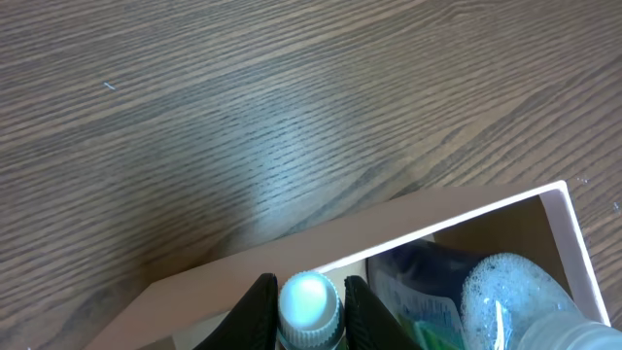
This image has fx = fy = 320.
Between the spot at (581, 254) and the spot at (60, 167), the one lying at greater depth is the spot at (60, 167).
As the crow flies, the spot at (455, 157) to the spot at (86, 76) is 25.1cm.
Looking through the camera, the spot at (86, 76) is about 18.4cm away.
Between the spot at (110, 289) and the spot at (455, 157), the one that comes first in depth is the spot at (110, 289).
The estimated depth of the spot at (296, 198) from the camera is 20.7cm.
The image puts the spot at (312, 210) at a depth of 20.9cm.
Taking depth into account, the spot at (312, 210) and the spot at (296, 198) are 1.3cm apart.
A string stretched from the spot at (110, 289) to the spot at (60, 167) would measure 7.5cm.
